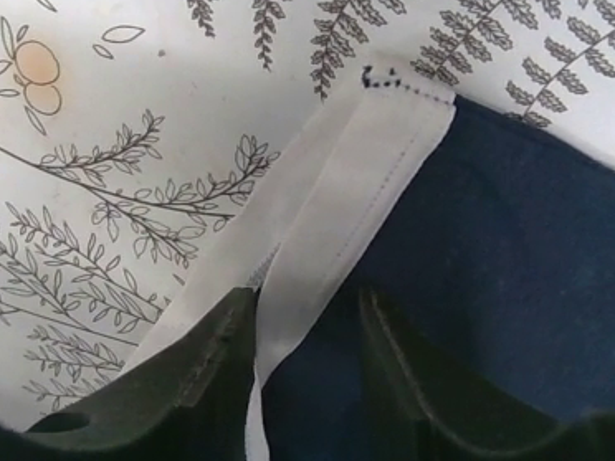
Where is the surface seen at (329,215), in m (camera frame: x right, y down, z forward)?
(0.005, -0.003, 0.135)

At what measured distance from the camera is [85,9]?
0.428 feet

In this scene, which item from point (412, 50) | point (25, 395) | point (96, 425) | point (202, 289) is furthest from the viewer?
point (25, 395)

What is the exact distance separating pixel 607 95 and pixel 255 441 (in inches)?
4.43

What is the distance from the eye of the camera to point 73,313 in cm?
17.1

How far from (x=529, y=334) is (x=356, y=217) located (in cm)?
4.5

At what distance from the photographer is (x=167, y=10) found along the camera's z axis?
12.7 cm

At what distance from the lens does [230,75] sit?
0.431 feet

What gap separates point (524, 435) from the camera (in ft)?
0.232

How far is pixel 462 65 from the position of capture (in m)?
0.122

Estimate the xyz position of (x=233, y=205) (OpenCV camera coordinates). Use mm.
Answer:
(-16, -6, 146)

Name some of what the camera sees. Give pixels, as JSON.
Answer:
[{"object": "white band", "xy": [336, 205]}]

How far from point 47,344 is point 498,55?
0.138 metres

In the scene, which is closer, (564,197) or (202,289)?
(564,197)

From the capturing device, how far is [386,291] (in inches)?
5.54

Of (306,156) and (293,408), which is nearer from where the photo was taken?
(306,156)

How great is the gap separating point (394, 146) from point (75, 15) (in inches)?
2.76

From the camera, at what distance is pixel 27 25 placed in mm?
135
